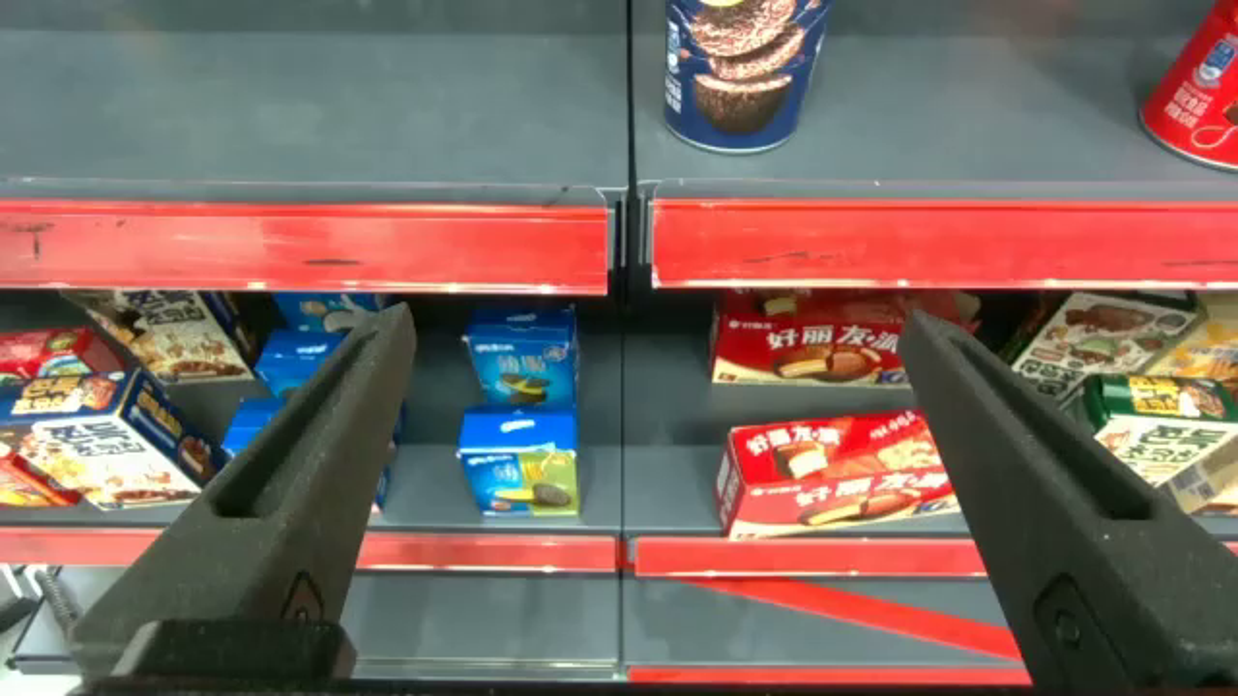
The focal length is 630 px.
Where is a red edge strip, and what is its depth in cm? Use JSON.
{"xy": [861, 242], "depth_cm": 27.3}
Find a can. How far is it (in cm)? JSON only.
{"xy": [741, 41], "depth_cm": 24.5}
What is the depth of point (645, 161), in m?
0.286
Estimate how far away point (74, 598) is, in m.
0.810
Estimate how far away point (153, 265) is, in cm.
28.9
